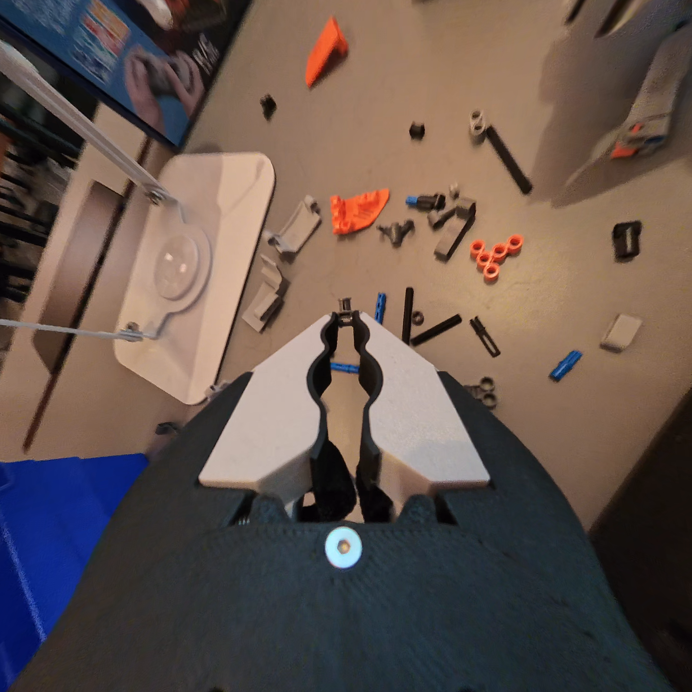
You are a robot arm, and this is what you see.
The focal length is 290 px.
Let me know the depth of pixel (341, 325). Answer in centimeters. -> 14.4 cm.
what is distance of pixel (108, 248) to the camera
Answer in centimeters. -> 36.8 cm.
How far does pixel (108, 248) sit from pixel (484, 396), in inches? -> 18.0 in.
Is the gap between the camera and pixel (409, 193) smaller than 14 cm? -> No.
